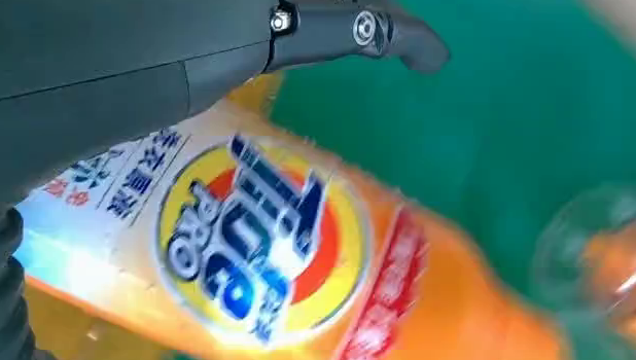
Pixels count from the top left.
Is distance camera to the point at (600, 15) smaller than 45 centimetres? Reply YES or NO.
YES

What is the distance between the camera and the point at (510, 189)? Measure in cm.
21.1 centimetres.

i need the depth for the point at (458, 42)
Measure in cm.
Somewhere near 23.2 centimetres.

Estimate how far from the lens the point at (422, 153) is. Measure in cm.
About 21.0 centimetres.

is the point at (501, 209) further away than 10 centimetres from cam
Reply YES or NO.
YES

